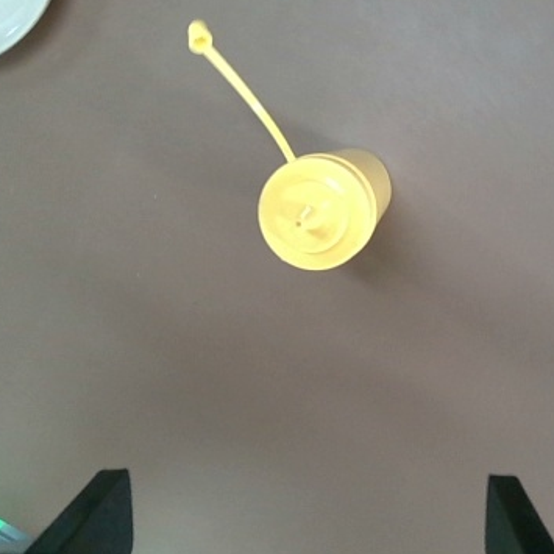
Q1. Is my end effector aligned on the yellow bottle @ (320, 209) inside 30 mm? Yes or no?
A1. no

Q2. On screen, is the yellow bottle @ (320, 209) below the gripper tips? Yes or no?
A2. no

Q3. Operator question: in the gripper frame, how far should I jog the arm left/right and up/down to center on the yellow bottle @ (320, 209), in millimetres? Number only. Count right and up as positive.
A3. (-5, 71)

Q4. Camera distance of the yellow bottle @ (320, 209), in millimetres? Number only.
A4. 313

